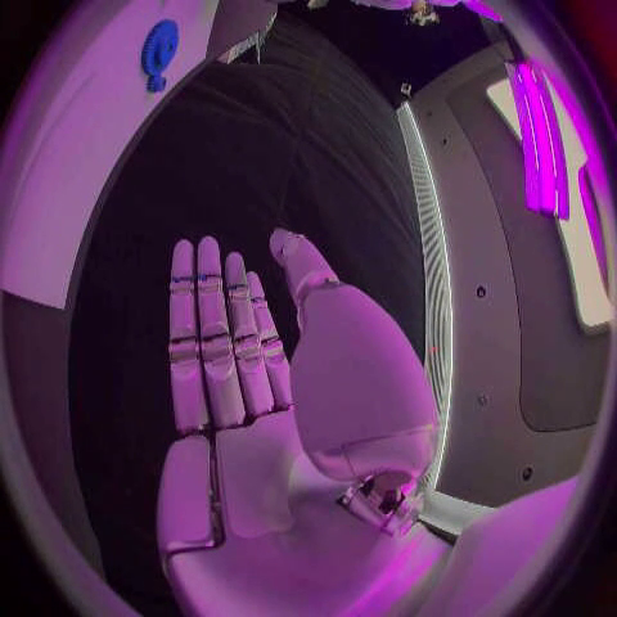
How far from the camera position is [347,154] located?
0.919 metres

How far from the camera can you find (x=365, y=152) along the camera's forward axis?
103.9cm

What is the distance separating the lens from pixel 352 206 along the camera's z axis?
0.889 metres

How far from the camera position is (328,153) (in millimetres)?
831

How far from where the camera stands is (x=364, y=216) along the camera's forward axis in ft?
3.066
